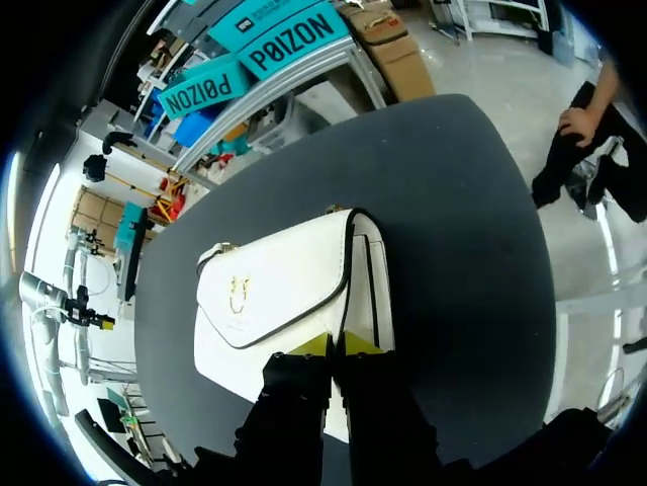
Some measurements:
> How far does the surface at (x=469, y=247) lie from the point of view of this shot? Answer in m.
The depth is 0.143 m.
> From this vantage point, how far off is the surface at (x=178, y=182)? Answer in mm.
Approximately 2717 mm.
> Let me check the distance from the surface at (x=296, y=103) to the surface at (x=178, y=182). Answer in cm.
About 290.3 cm.
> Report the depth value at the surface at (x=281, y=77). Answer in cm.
Roughly 51.2 cm from the viewpoint.
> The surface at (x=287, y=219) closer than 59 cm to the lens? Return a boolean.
True
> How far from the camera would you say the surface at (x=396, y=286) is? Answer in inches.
That's 6.4 in.
